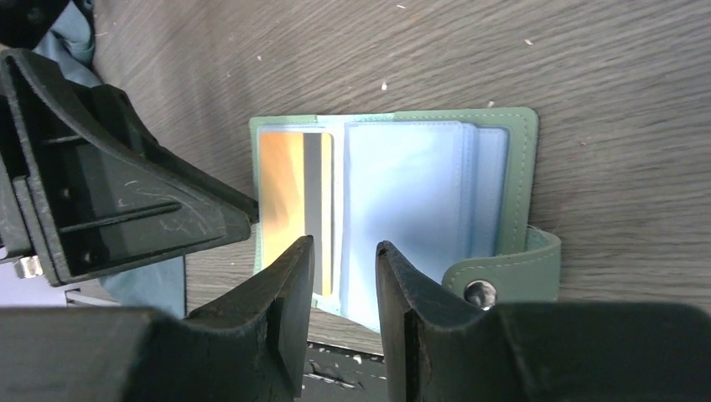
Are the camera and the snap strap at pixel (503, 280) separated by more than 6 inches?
No.
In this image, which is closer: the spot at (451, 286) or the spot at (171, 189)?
spot at (451, 286)
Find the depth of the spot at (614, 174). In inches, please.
4.4
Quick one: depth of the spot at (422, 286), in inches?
3.7
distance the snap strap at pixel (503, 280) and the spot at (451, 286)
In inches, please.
0.6
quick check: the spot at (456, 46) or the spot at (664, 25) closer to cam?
spot at (664, 25)
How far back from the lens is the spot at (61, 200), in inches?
6.2
